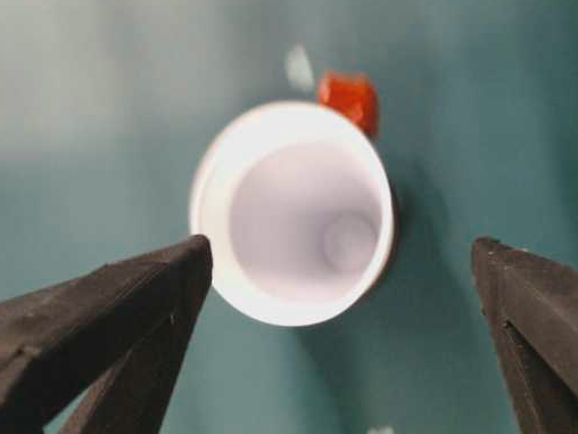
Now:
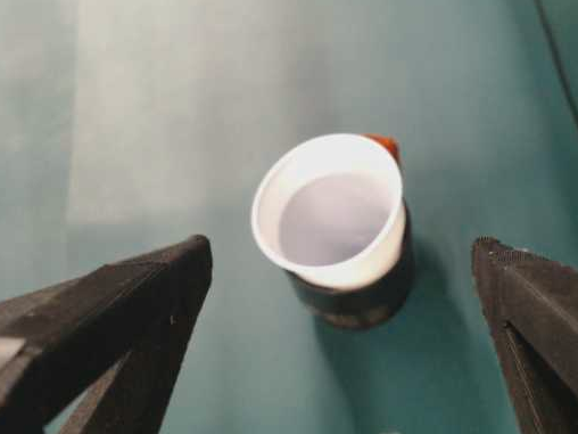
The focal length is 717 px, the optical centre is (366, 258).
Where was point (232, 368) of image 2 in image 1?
[192, 355]
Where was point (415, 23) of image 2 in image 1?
out of view
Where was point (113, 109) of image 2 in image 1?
out of view
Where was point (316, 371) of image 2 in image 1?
[292, 357]
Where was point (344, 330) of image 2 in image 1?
hidden
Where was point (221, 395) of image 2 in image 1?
[183, 389]
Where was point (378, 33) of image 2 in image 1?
out of view
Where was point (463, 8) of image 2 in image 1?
out of view
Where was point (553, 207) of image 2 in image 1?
[572, 135]
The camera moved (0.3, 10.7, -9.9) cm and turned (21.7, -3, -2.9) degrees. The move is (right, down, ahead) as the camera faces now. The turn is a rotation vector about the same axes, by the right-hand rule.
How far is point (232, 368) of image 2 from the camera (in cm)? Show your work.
Match in image 1: (192, 355)
Lens distortion: small
With the camera's turn undone = (192, 355) rotated by (-21.7, 3, 2.9) degrees = (199, 649)
Parallax in y = 649 - 368 = 281 px
Pixels from centre = 649 - 258 = 391 px
Depth = (focal length * move down - pixels from centre * move ahead) / parallax = (717 * 10.7 - 391 * (-9.9)) / 281 = (7671.9 - (-3870.9)) / 281 = 11542.8 / 281 = 41.1 cm
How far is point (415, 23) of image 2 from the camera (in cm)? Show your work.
Match in image 1: out of view, so can't triangulate
Estimated depth ≈ 51.6 cm
